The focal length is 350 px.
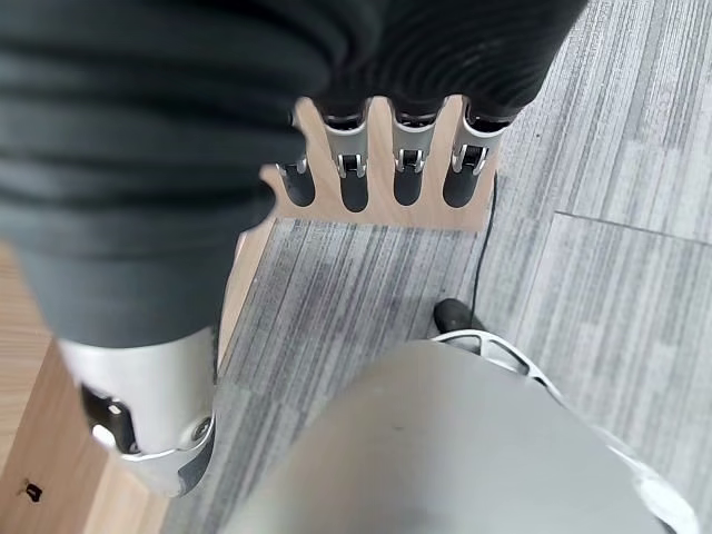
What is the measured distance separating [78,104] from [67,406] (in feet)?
2.815

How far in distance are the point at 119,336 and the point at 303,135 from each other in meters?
0.053

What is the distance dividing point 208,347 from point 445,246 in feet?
2.006

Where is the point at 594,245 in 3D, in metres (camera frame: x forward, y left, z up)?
(0.584, -0.427, 0.065)

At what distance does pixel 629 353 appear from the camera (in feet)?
1.792

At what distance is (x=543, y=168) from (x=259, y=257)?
554 mm

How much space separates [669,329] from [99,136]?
29.15 inches

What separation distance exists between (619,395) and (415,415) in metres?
0.534

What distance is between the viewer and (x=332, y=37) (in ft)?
0.180

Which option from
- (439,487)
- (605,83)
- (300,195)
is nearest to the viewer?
(439,487)

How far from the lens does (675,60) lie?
1.992 ft

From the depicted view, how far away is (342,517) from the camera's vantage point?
0.486ft

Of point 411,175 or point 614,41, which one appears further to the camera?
point 614,41

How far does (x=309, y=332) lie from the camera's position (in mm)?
669

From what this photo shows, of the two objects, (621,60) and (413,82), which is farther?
(621,60)

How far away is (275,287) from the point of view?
70.0 cm

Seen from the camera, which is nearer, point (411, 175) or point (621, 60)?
point (411, 175)

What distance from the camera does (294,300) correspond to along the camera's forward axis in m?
0.687

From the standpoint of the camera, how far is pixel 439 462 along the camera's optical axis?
0.543 ft

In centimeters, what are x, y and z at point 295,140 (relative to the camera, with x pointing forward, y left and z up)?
(7.1, 0.8, 2.9)

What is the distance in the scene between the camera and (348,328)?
25.70 inches

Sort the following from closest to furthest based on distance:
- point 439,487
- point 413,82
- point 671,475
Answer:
point 413,82 < point 439,487 < point 671,475

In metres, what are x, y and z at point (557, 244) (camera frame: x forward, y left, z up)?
(0.597, -0.375, 0.068)
